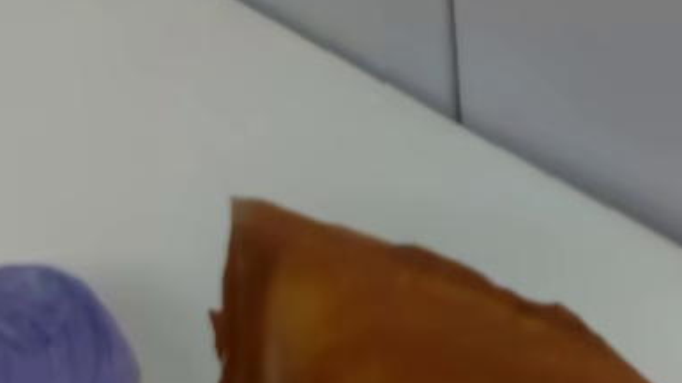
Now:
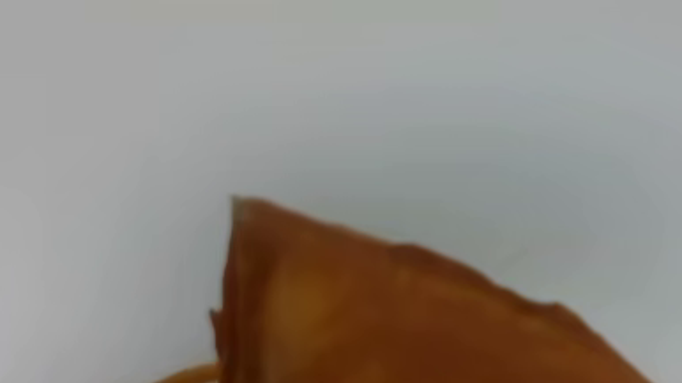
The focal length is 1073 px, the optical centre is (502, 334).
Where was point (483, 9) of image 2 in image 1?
[612, 303]
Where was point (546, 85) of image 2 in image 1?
[654, 364]
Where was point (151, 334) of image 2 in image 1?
out of view
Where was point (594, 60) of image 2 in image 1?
out of view
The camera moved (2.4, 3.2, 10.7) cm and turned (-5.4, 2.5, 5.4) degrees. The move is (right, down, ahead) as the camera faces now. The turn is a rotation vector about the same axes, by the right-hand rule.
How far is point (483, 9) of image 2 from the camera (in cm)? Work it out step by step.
In image 1: (612, 303)
Lens distortion: small
Corrected for the turn = (612, 303) rotated by (5.4, -2.5, -5.4) degrees = (557, 194)
Disparity in y = 194 - 9 = 185 px
Pixels from centre = 194 - 334 = -140 px
Depth = (focal length × move down - pixels from centre × move ahead) / disparity = (1073 × 3.2 - (-140) × 10.7) / 185 = (3433.6 - (-1498)) / 185 = 4931.6 / 185 = 26.7 cm
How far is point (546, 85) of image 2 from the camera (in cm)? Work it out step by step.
In image 1: (654, 364)
Lens distortion: small
Corrected for the turn = (654, 364) rotated by (5.4, -2.5, -5.4) degrees = (604, 251)
Disparity in y = 251 - 85 = 166 px
Pixels from centre = 251 - 334 = -83 px
Depth = (focal length × move down - pixels from centre × move ahead) / disparity = (1073 × 3.2 - (-83) × 10.7) / 166 = (3433.6 - (-888.1)) / 166 = 4321.7 / 166 = 26.0 cm
